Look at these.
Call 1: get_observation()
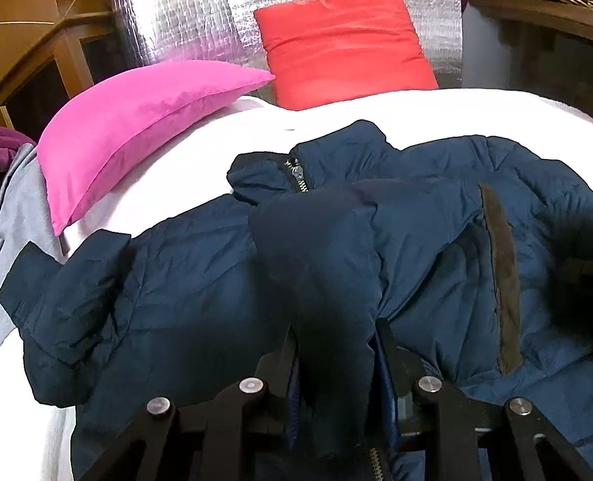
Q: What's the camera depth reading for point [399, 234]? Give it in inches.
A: 6.0 inches
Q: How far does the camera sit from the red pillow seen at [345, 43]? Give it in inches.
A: 24.4 inches
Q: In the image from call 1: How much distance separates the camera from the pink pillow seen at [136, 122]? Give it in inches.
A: 14.3 inches
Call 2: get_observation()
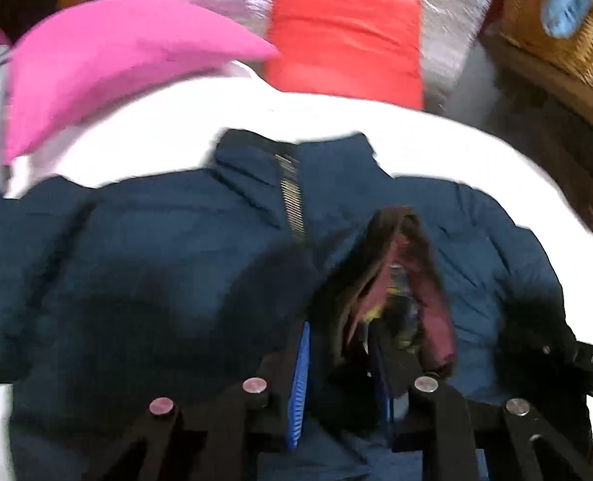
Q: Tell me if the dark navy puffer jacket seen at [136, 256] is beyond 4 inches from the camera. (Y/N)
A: Y
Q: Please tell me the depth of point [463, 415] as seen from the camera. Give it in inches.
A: 2.1 inches
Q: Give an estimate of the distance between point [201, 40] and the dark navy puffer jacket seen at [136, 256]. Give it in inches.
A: 11.4 inches
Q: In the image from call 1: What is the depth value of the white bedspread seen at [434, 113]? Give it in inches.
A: 17.7 inches
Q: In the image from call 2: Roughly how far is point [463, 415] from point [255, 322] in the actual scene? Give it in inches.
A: 6.4 inches
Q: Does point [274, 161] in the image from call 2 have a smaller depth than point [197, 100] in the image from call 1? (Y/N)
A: Y
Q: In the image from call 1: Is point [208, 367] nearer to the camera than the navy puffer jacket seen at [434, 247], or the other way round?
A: The navy puffer jacket seen at [434, 247]
